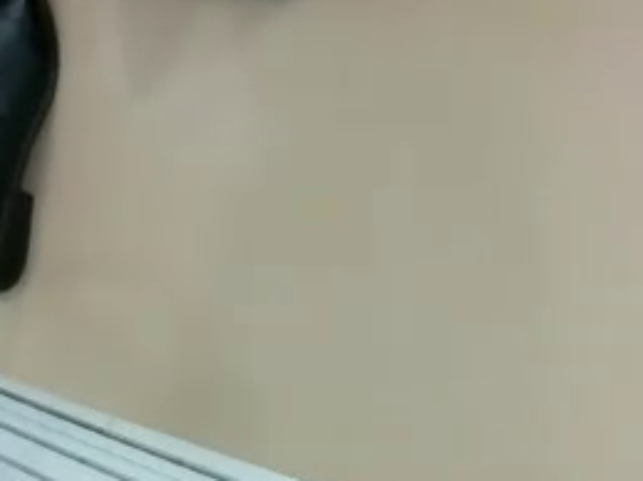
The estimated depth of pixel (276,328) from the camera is 51.1 centimeters.
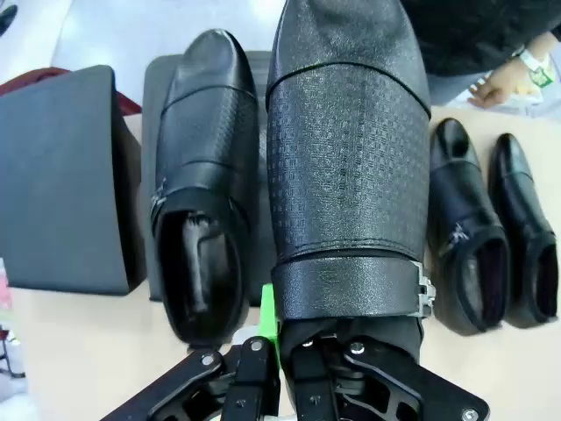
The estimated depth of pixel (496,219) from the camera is 29.6 centimeters.
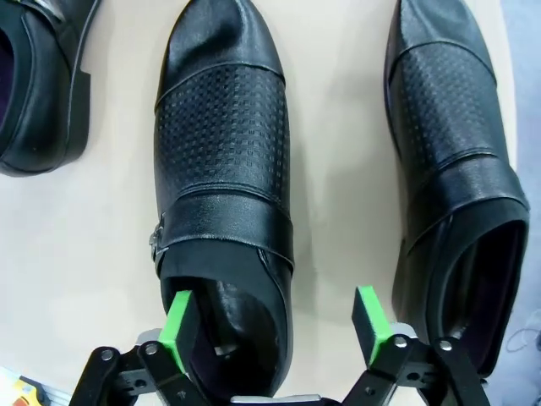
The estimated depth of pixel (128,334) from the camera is 26.2 centimeters.
